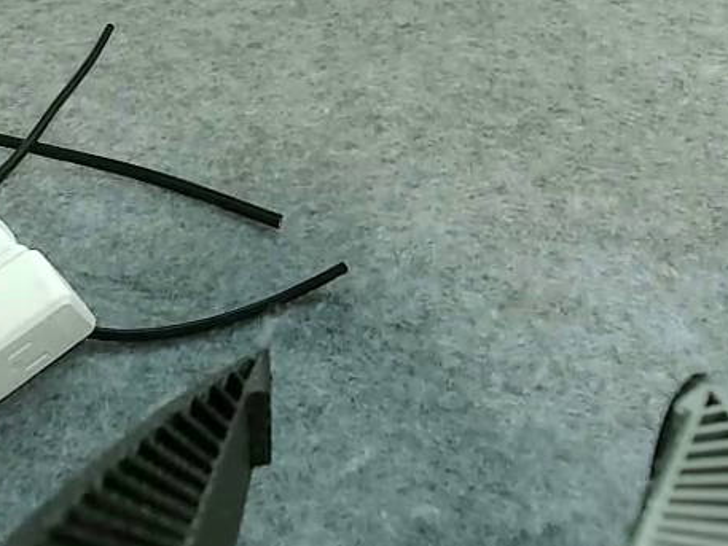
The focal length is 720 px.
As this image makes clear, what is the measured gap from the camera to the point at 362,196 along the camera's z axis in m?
0.256

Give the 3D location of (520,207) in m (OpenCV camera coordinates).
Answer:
(0.055, -0.023, 0.258)

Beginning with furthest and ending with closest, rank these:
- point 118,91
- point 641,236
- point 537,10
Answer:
point 537,10 → point 118,91 → point 641,236

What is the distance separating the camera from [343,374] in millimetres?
210

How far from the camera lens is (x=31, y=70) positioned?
29.1cm

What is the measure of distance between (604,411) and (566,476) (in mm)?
25

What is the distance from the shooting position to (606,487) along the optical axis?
0.643 feet

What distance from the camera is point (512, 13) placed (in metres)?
0.340

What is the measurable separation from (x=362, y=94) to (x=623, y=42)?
0.127 metres

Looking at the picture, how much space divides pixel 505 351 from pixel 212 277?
94 mm

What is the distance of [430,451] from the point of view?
19.8 cm

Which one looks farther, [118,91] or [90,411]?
[118,91]

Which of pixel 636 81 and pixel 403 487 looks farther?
pixel 636 81

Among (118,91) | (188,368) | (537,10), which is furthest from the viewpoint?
(537,10)

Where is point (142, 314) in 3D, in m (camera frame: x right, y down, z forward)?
(-0.068, 0.013, 0.218)

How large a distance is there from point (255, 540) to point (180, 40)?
220 mm

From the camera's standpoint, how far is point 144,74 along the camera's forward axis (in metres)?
0.294

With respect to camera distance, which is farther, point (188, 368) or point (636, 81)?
point (636, 81)

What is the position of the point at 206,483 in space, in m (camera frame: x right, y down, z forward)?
(-0.021, 0.028, 0.096)

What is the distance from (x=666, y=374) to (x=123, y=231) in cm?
17.7

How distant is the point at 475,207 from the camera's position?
25.7 cm

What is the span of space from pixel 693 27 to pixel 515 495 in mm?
254

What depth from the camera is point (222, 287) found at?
22.7 centimetres
